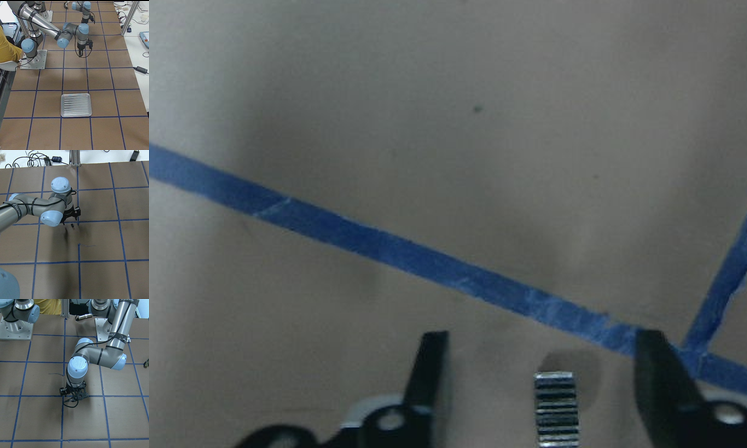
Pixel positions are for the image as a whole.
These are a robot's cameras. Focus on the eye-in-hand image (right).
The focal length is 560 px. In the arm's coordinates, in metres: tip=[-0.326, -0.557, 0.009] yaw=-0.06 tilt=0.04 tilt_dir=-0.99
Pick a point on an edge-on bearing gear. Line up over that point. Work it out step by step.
Edge-on bearing gear: pixel (555, 410)
Spot straight below the gripper: (535, 331)
Gap right in the picture ~ 0.006 m
Gap up in the picture ~ -0.026 m
Picture right, in the arm's axes = (cos(yaw), sin(yaw)) = (cos(-0.06), sin(-0.06)) = (0.998, -0.060)
Picture up, in the arm's axes = (-sin(yaw), cos(yaw)) = (0.060, 0.998)
Move = gap right * picture right + gap up * picture up = 0.006 * (0.998, -0.060) + (-0.026) * (0.060, 0.998) = (0.004, -0.026) m
New position = tip + move = (-0.326, -0.557) + (0.004, -0.026) = (-0.322, -0.583) m
Length of the move = sqrt(0.004**2 + (-0.026)**2) = 0.026 m
Lined up before the move (within 0.02 m)? 0.026 >= 0.02, so no
